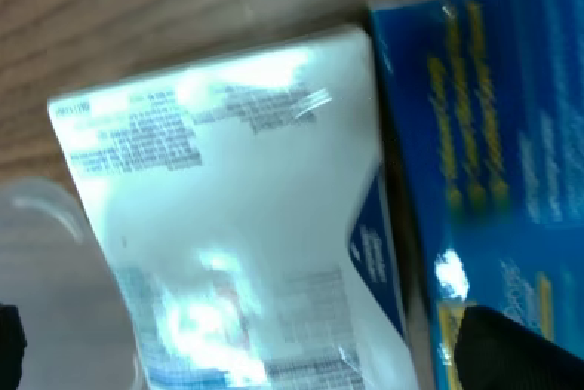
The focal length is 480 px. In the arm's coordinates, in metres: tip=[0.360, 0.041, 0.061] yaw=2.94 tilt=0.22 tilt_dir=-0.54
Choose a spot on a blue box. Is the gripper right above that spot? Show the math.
Blue box: pixel (544, 68)
Where the gripper would land: (277, 190)
Error right in the picture ≈ 0.062 m
Error up in the picture ≈ 0.048 m
Picture right, in the arm's axes = (cos(yaw), sin(yaw)) = (cos(2.94), sin(2.94)) = (-0.980, 0.200)
Picture up, in the arm's axes = (-sin(yaw), cos(yaw)) = (-0.200, -0.980)
Move = error right × picture right + error up × picture up = 0.062 × (-0.980, 0.200) + 0.048 × (-0.200, -0.980) = (-0.070, -0.035) m
Goal = tip + move = (0.360, 0.041) + (-0.070, -0.035) = (0.290, 0.006) m
Length of the move = √((-0.070)² + (-0.035)²) = 0.078 m
Lined up (within 0.02 m)? 0.078 ≥ 0.02, so no
